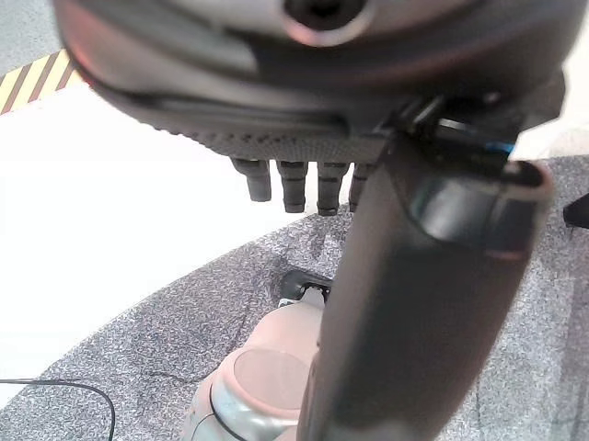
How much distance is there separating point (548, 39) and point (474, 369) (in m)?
0.07

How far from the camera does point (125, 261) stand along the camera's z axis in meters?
0.52

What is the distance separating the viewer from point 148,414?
0.50m

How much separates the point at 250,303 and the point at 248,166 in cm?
38.7

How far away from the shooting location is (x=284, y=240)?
20.41 inches

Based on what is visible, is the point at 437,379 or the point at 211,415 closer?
the point at 437,379

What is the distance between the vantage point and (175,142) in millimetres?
527

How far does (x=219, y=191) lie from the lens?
52.3 centimetres

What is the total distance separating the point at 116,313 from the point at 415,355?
1.949ft

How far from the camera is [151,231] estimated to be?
1.705 ft

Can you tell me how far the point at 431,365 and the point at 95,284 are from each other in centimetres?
61.6

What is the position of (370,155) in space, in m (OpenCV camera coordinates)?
(0.017, -0.020, 0.076)

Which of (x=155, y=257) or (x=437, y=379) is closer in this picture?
(x=437, y=379)

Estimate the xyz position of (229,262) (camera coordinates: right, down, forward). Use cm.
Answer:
(-14.4, 5.8, 51.6)

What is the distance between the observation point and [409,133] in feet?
0.20

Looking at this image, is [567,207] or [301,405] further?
[567,207]

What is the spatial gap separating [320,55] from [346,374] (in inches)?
3.00

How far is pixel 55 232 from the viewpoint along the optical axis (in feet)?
1.71

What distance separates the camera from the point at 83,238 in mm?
519

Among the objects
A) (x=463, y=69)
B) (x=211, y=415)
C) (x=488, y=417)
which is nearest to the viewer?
(x=463, y=69)

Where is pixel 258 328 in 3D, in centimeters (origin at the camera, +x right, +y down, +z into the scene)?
(-4.5, 8.7, 25.1)

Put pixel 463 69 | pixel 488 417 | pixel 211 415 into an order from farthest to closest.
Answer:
pixel 488 417
pixel 211 415
pixel 463 69

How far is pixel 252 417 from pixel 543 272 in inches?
22.71
